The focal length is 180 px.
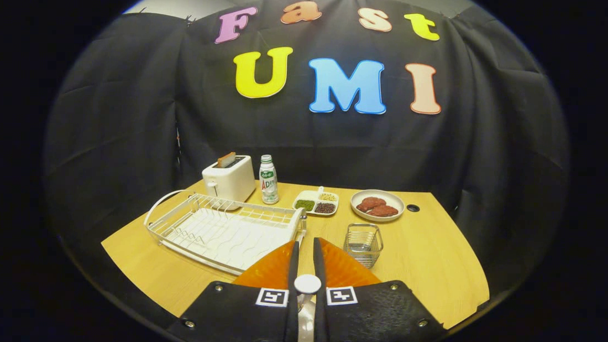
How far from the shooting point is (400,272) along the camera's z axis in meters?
0.31

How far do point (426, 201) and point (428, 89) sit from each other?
611 millimetres

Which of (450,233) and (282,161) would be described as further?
(282,161)

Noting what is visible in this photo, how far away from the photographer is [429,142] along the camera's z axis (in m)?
0.72

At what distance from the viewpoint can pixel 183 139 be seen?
0.92 meters

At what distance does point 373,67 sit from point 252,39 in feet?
2.14

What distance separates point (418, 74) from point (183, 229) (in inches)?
47.26

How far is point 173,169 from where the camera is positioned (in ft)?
3.03

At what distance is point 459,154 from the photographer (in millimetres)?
678

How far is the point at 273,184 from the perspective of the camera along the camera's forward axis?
2.094 ft

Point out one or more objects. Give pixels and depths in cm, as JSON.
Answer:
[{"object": "bottle", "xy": [267, 179], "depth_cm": 62.2}, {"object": "toaster", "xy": [230, 180], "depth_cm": 56.4}, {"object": "divided tray", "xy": [316, 202], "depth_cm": 65.3}, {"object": "wooden table", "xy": [436, 262], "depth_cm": 30.4}]

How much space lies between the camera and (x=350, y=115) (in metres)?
0.76

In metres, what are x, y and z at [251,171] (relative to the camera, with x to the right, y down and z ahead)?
(-0.217, 0.004, 0.733)

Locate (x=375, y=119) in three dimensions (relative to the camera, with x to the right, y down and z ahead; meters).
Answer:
(0.320, -0.266, 0.746)

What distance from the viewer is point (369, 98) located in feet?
2.35

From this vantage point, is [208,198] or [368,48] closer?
[208,198]

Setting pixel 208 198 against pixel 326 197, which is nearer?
pixel 208 198

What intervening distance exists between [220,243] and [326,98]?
0.76 metres
